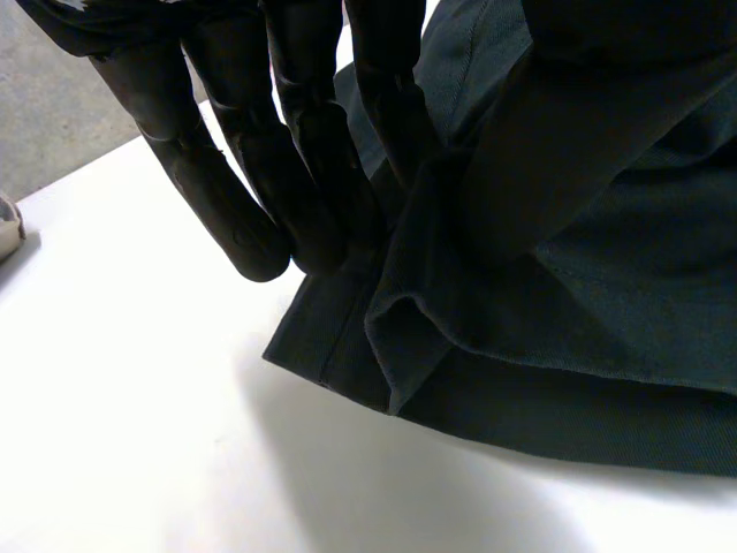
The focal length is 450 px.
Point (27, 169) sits fifty-six centimetres from the camera.
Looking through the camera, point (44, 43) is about fifty-one centimetres away.
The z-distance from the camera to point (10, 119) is fifty-two centimetres.
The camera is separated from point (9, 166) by fifty-five centimetres.
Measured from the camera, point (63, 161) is fifty-eight centimetres away.
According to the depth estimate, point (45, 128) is fifty-five centimetres from the camera.
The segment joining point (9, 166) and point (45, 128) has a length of six centimetres.
